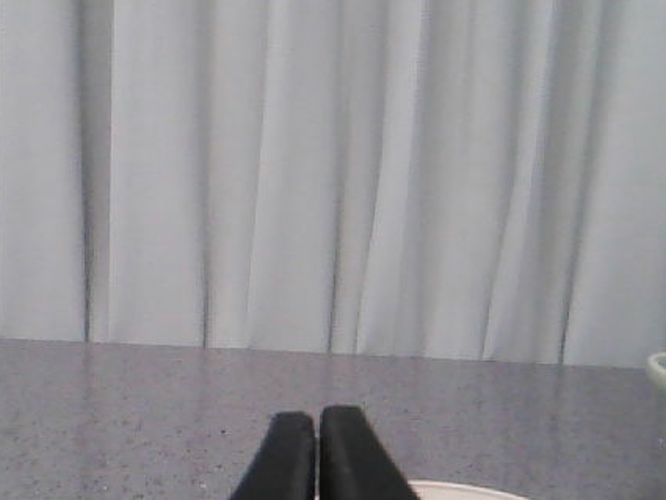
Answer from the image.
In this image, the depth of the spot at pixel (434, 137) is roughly 0.777 m.
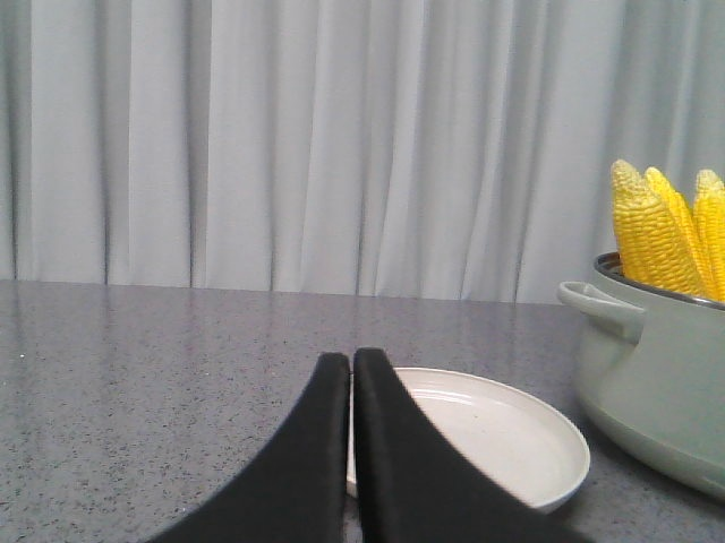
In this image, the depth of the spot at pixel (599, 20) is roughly 0.780 m.
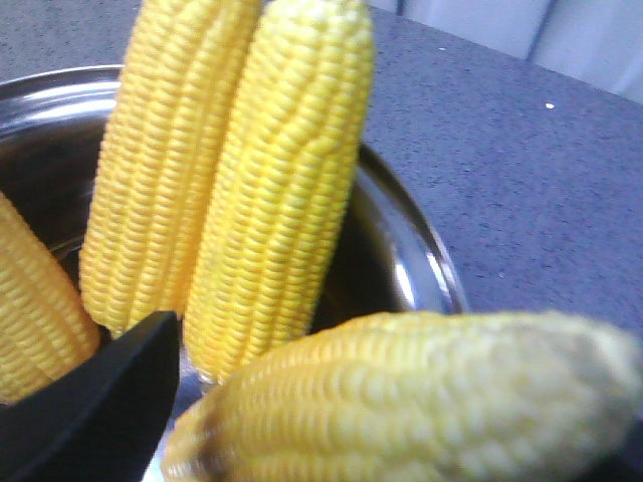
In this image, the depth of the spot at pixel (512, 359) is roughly 0.093 m.
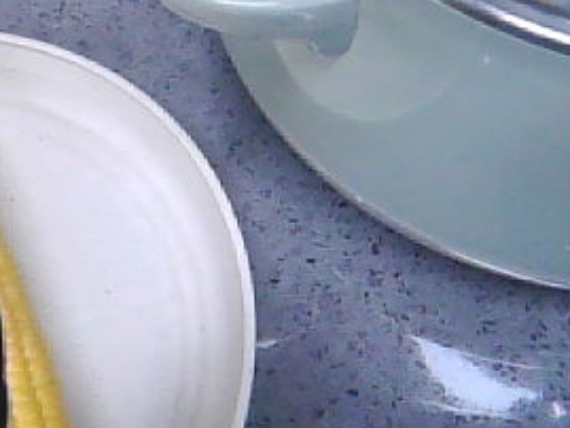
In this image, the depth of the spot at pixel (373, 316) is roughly 0.327 m.
